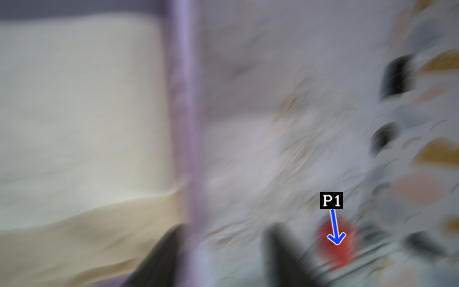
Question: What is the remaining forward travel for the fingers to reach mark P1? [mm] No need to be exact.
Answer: 88 millimetres

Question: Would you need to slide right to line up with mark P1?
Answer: Yes

